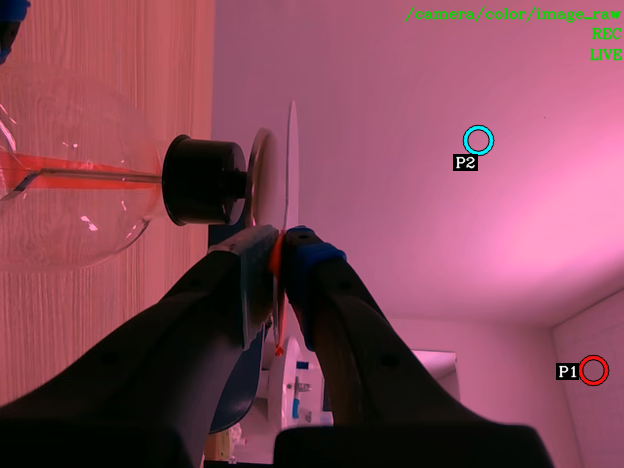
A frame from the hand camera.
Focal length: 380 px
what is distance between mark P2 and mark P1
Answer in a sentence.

It's about 1733 millimeters.

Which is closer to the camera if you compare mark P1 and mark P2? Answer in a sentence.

The nearer one is mark P2.

